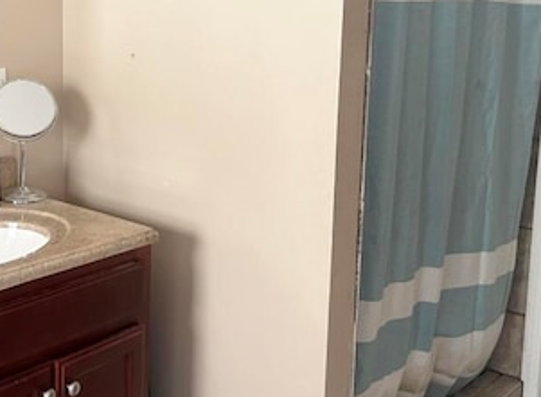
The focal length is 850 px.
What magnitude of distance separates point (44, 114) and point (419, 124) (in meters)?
1.01

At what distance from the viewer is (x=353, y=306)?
2.09 metres

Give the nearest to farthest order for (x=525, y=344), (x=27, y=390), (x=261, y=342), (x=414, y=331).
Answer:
(x=27, y=390), (x=261, y=342), (x=414, y=331), (x=525, y=344)

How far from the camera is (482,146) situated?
106 inches

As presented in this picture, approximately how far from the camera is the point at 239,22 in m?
2.00

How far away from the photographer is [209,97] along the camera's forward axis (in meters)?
2.10

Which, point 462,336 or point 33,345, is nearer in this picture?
point 33,345

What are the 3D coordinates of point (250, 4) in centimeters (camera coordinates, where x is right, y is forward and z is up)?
(-5, 197, 45)

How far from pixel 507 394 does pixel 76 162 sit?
64.7 inches

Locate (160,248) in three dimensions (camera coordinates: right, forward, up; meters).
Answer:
(-0.29, 2.28, -0.13)

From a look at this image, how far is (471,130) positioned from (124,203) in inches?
41.8

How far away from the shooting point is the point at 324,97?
6.24ft

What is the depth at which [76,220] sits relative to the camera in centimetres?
205

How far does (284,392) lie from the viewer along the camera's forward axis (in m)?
2.11

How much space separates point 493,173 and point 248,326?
1013 millimetres

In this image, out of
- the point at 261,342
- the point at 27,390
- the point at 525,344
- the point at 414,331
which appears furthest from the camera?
the point at 525,344

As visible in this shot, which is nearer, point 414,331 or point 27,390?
point 27,390

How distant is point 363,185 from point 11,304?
885 millimetres

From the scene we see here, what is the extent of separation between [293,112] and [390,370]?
0.91m

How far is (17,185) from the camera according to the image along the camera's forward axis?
2.27 meters

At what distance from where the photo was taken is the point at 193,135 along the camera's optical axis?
2.15m

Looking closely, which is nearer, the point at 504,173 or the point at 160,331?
the point at 160,331

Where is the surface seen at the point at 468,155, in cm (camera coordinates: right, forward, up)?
(58, 265, 13)
